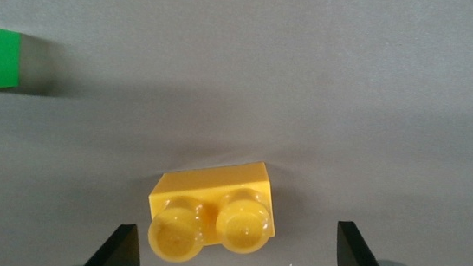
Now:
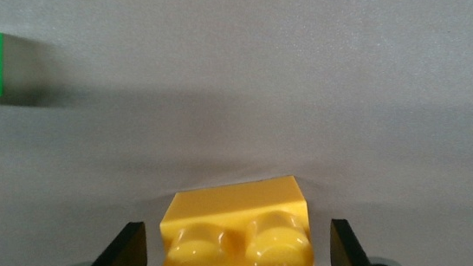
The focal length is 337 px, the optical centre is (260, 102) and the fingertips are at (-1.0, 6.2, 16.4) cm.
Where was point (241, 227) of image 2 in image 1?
[215, 200]
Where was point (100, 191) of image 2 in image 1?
[99, 170]
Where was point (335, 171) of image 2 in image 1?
[300, 159]
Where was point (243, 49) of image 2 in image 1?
[225, 54]
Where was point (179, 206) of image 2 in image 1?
[166, 183]
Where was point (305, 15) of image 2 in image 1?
[278, 26]
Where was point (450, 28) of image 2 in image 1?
[401, 41]
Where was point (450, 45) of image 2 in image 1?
[401, 56]
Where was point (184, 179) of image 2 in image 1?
[171, 162]
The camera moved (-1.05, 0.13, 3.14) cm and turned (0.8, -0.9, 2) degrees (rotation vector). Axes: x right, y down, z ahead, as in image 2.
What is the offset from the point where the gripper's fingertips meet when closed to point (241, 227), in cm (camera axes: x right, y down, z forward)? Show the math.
In image 1: (215, 200)
Lens distortion: small
With the camera's turn undone = (215, 200) rotated by (-0.8, 0.9, -2) degrees = (224, 206)
Parallax in y = 206 - 227 = -21 px
Pixels from centre = 206 - 102 = 104 px
Depth = (focal length × move down - pixels from centre × move ahead) / parallax = (337 × 0.13 - 104 × 3.14) / (-21) = (43.81 - 326.56) / (-21) = -282.75 / (-21) = 13.5 cm
Right of the camera = (x - centre x) × depth / focal length = (241 - 260) × 13.5 / 337 = -0.8 cm
Down from the camera = (y - centre y) × depth / focal length = (227 - 102) × 13.5 / 337 = 5.0 cm
Offset = (right, down, depth) - fingertips = (-0.8, 5.0, 13.5) - (-1.0, 6.2, 16.4) = (0.2, -1.2, -2.9) cm
Between the fingers? maybe
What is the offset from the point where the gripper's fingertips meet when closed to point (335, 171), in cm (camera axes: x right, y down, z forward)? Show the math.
In image 1: (300, 159)
Lens distortion: small
With the camera's turn undone = (300, 159) rotated by (-0.8, 0.9, -2) degrees = (308, 162)
Parallax in x = 308 - 335 = -27 px
Pixels from centre = 308 - 260 = 48 px
Depth = (focal length × move right - pixels from centre × move ahead) / parallax = (337 × (-1.05) - 48 × 3.14) / (-27) = (-353.85 - 150.72) / (-27) = -504.57 / (-27) = 18.7 cm
Right of the camera = (x - centre x) × depth / focal length = (335 - 260) × 18.7 / 337 = 4.2 cm
Down from the camera = (y - centre y) × depth / focal length = (171 - 102) × 18.7 / 337 = 3.8 cm
Offset = (right, down, depth) - fingertips = (4.2, 3.8, 18.7) - (-1.0, 6.2, 16.4) = (5.2, -2.4, 2.3) cm
Between the fingers? no
